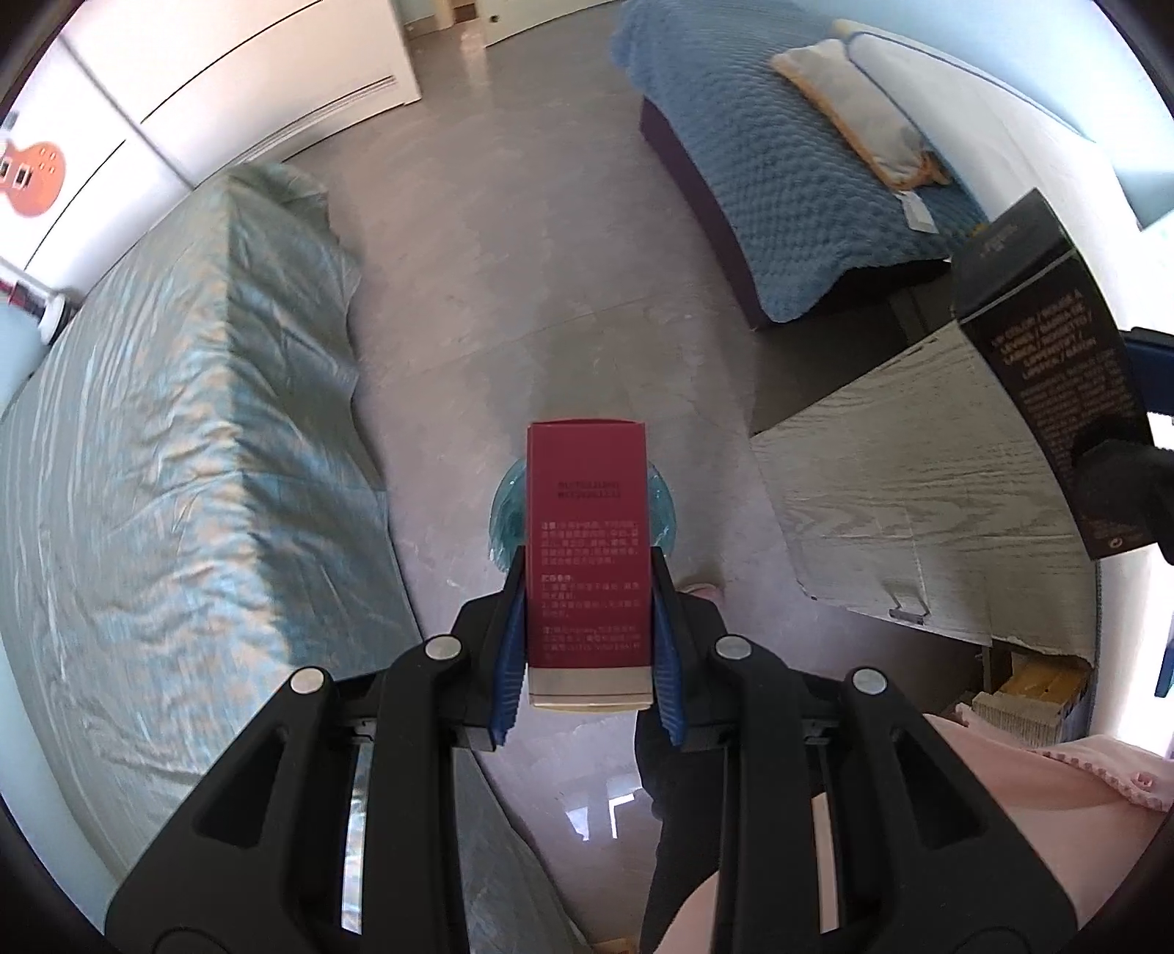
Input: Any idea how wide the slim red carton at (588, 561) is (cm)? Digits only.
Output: 2.7
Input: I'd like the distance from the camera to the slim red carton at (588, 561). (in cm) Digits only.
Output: 9.6
